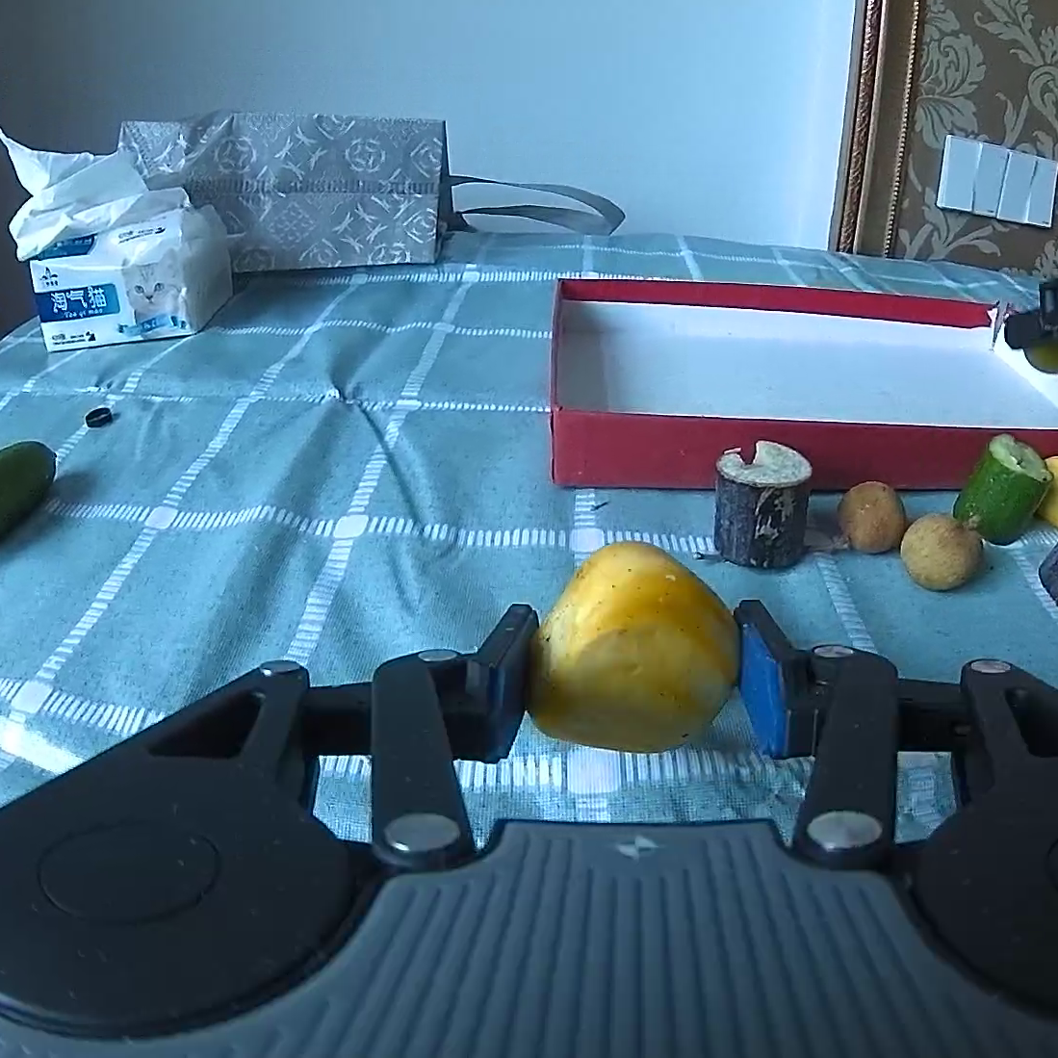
<question>Using depth, how far is the shallow red-walled cardboard tray at (667, 374) from the yellow chunk at (634, 656) (centimeters)? Round it. Leave out the unit.</question>
<answer>28</answer>
<question>What's the yellow chunk at (634, 656)'s width (centimeters)? Round it. Leave out the unit.</question>
<answer>4</answer>
<question>What's the distance to the yellow chunk at (634, 656) from the camera position (centimeters)? Round it. Leave out the unit.</question>
<answer>12</answer>
<question>In this picture, how far from the camera is the shallow red-walled cardboard tray at (667, 374) (centimeters)? Round it. Leave out the unit.</question>
<answer>39</answer>
